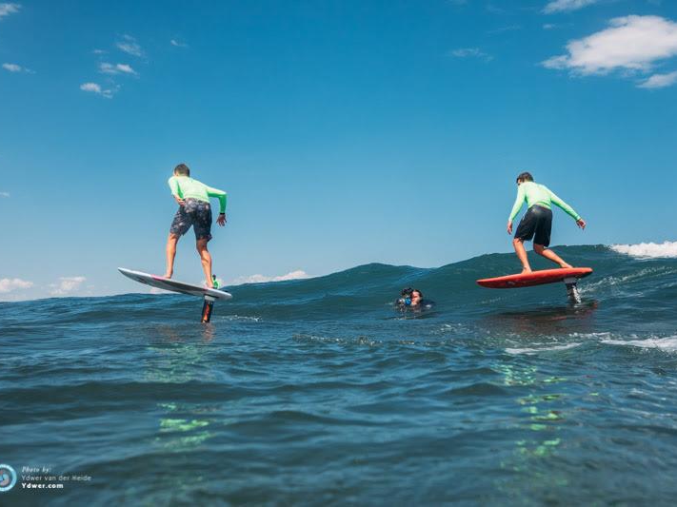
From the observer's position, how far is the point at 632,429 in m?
4.05

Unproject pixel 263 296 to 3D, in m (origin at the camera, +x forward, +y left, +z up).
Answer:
(20.40, 2.78, -1.59)

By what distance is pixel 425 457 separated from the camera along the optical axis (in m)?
3.58

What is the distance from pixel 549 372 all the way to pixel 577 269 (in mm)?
7683

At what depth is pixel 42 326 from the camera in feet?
40.1

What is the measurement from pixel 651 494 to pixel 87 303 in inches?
803

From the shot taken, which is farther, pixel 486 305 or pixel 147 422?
pixel 486 305

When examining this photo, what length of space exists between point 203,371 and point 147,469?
295 centimetres

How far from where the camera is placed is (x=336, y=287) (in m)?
21.7

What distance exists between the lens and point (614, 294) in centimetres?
1427

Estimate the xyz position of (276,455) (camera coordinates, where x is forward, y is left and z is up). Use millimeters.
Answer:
(3704, 415, -1360)

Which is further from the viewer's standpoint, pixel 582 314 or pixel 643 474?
pixel 582 314

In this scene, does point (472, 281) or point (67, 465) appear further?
point (472, 281)

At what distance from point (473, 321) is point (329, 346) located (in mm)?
4404

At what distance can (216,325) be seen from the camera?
461 inches

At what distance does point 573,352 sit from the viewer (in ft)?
24.6

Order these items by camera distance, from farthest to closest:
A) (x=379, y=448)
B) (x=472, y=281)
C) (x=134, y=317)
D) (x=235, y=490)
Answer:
(x=472, y=281) > (x=134, y=317) > (x=379, y=448) > (x=235, y=490)

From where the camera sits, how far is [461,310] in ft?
47.0

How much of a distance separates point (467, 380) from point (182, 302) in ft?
50.6

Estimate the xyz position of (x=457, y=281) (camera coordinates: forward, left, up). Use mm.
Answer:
(19314, -4219, -983)

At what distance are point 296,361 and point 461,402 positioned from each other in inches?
110

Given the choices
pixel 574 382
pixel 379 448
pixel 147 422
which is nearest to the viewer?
pixel 379 448

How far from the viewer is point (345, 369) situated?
6.65 m
